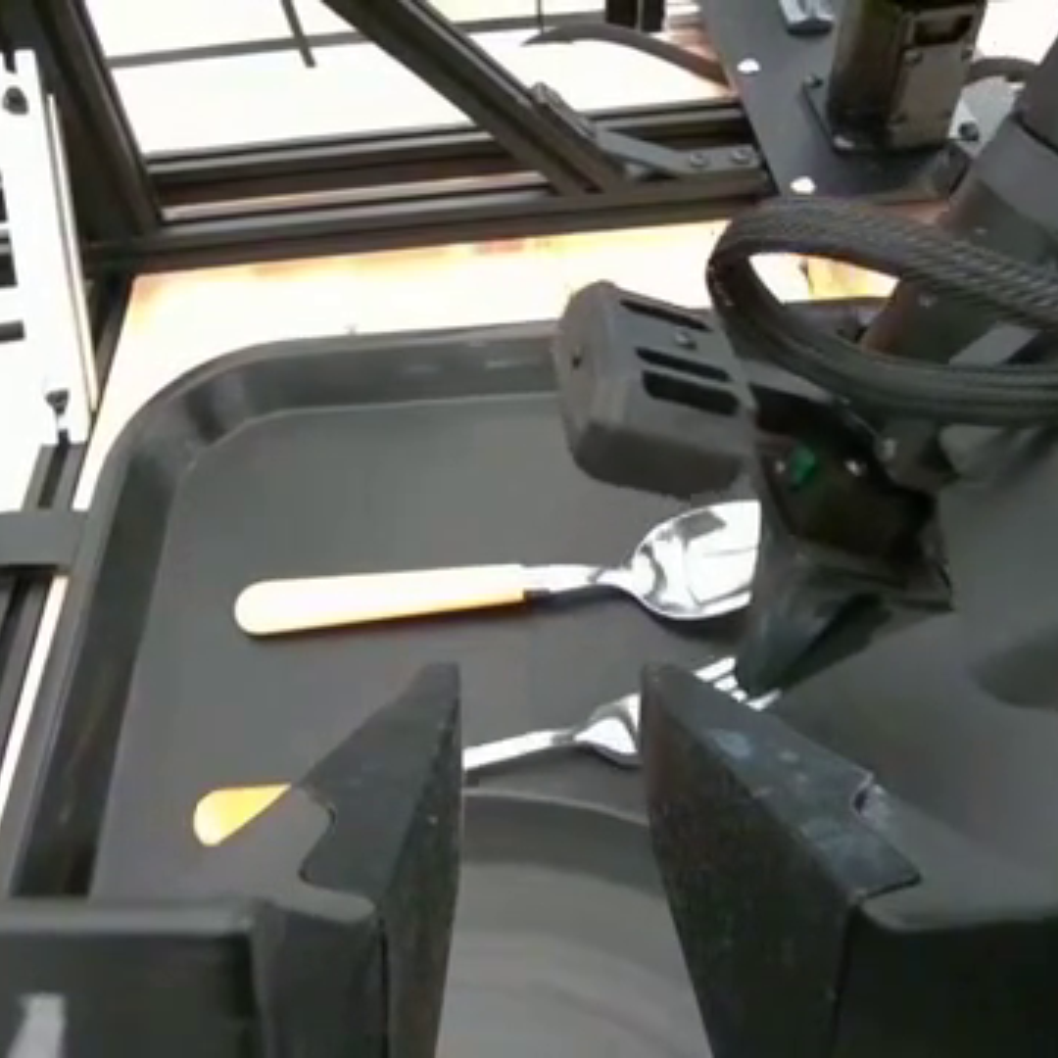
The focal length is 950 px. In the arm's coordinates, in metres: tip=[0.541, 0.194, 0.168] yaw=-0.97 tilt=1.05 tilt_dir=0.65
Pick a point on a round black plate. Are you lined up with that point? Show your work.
Round black plate: pixel (568, 974)
Going straight down, the gripper lands at: (579, 1026)
Offset right in the image ~ -0.002 m
Offset up in the image ~ 0.012 m
Image right, in the arm's axes = (cos(yaw), sin(yaw)) = (cos(-0.97), sin(-0.97)) = (0.565, -0.825)
Image up, in the arm's axes = (-sin(yaw), cos(yaw)) = (0.825, 0.565)
Move = offset right * image right + offset up * image up = -0.002 * (0.565, -0.825) + 0.012 * (0.825, 0.565) = (0.009, 0.008) m
Goal = tip + move = (0.541, 0.194) + (0.009, 0.008) = (0.550, 0.202) m
Length of the move = sqrt(0.009**2 + 0.008**2) = 0.012 m
Lined up (within 0.02 m)? 0.012 < 0.02, so yes
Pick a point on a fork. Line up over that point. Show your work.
Fork: pixel (606, 733)
Going straight down, the gripper lands at: (579, 1026)
Offset right in the image ~ 0.014 m
Offset up in the image ~ 0.080 m
Image right, in the arm's axes = (cos(yaw), sin(yaw)) = (cos(-0.97), sin(-0.97)) = (0.565, -0.825)
Image up, in the arm's axes = (-sin(yaw), cos(yaw)) = (0.825, 0.565)
Move = offset right * image right + offset up * image up = 0.014 * (0.565, -0.825) + 0.080 * (0.825, 0.565) = (0.074, 0.034) m
Goal = tip + move = (0.541, 0.194) + (0.074, 0.034) = (0.615, 0.228) m
Length of the move = sqrt(0.074**2 + 0.034**2) = 0.081 m
Already lined up (within 0.02 m)? 0.081 >= 0.02, so no
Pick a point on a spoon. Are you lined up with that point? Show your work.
Spoon: pixel (686, 574)
Going straight down, the gripper lands at: (579, 1026)
Offset right in the image ~ 0.045 m
Offset up in the image ~ 0.135 m
Image right, in the arm's axes = (cos(yaw), sin(yaw)) = (cos(-0.97), sin(-0.97)) = (0.565, -0.825)
Image up, in the arm's axes = (-sin(yaw), cos(yaw)) = (0.825, 0.565)
Move = offset right * image right + offset up * image up = 0.045 * (0.565, -0.825) + 0.135 * (0.825, 0.565) = (0.137, 0.039) m
Goal = tip + move = (0.541, 0.194) + (0.137, 0.039) = (0.678, 0.233) m
Length of the move = sqrt(0.137**2 + 0.039**2) = 0.142 m
Lined up (within 0.02 m)? 0.142 >= 0.02, so no
